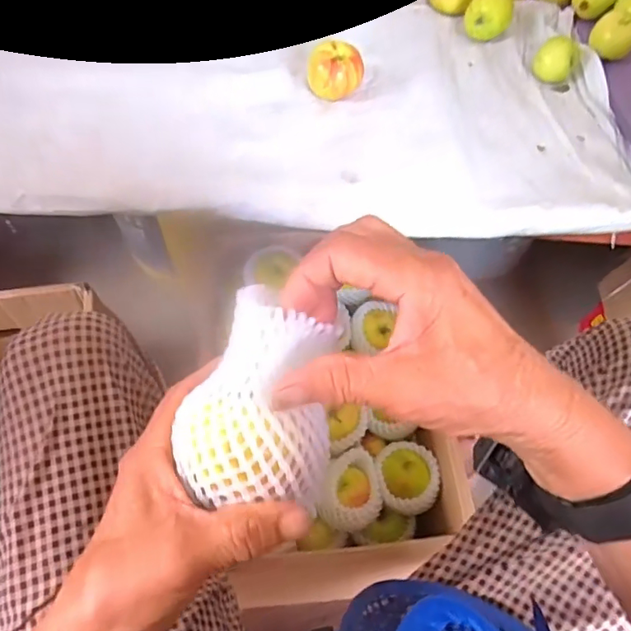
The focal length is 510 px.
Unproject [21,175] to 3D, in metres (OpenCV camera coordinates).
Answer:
(-0.299, -0.142, 0.520)

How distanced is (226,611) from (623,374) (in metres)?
0.363

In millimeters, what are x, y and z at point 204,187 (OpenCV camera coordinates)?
(-112, -130, 519)

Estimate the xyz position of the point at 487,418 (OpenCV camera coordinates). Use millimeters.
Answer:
(74, 45, 221)

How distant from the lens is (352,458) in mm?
609

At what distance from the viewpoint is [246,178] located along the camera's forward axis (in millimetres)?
526

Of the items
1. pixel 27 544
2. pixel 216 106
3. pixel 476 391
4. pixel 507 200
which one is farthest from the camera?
pixel 216 106

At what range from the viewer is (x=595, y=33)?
2.209 feet

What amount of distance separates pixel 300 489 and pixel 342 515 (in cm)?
33.7

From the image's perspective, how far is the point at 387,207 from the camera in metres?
0.516

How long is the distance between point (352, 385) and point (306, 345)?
0.035 meters

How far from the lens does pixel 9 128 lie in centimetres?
56.2

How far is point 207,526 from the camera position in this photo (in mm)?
232

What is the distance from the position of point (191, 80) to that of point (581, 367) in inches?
20.96

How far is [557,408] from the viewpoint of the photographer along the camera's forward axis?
22.4 cm

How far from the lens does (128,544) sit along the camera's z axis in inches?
9.17

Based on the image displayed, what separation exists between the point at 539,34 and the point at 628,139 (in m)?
0.224

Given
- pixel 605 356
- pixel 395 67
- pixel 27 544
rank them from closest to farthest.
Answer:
pixel 27 544
pixel 605 356
pixel 395 67

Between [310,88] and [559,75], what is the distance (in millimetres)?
321

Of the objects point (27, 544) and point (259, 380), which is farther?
point (27, 544)

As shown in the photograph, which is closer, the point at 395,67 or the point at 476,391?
the point at 476,391

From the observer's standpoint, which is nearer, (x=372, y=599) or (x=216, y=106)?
(x=372, y=599)

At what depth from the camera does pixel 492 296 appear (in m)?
1.002
